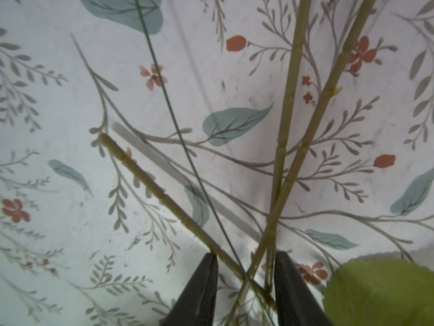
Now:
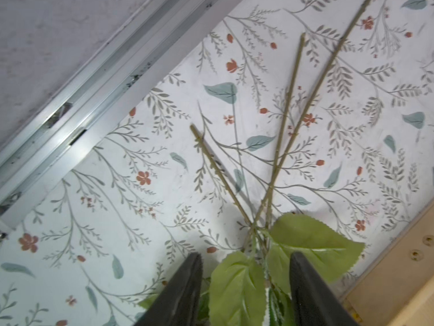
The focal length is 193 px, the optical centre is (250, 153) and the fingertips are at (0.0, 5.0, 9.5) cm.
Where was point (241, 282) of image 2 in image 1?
out of view
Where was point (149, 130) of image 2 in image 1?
out of view
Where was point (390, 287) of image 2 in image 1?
out of view
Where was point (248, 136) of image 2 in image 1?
[205, 112]
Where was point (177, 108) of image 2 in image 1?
[33, 62]
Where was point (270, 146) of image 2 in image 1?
[261, 131]
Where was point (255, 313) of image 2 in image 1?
out of view
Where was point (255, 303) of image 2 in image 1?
out of view
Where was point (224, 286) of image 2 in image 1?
out of view
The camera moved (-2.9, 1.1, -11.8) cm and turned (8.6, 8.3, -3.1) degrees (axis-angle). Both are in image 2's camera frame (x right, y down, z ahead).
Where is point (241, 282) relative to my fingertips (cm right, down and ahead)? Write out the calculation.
In image 1: out of view, so can't triangulate
Depth ≈ 17.3 cm
Right of the camera ≈ -0.8 cm
Down from the camera ≈ 10.9 cm
Offset = (right, down, depth) - fingertips = (-0.8, 10.9, 17.3) - (0.0, 5.0, 9.5) = (-0.8, 5.9, 7.8) cm
Would the fingertips close on that exact spot? no
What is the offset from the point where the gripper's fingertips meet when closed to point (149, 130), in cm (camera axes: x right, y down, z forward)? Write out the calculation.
In image 1: out of view, so can't triangulate
Depth ≈ 19.0 cm
Right of the camera ≈ -10.0 cm
Down from the camera ≈ -2.1 cm
Offset = (right, down, depth) - fingertips = (-10.0, -2.1, 19.0) - (0.0, 5.0, 9.5) = (-10.0, -7.1, 9.5) cm
Would the fingertips close on that exact spot? no
